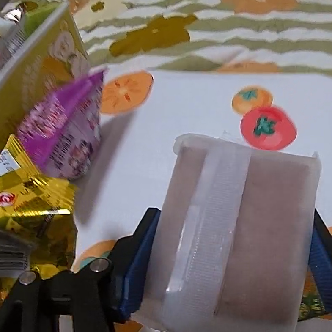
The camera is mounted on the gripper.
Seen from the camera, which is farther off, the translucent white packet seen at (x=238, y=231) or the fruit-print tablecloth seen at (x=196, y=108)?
fruit-print tablecloth
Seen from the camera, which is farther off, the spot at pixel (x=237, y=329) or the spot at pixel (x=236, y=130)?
spot at pixel (x=236, y=130)
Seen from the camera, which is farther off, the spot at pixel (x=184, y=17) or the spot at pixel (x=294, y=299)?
spot at pixel (x=184, y=17)
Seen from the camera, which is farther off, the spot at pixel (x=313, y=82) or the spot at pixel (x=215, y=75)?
spot at pixel (x=215, y=75)
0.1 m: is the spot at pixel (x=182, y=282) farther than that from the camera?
no
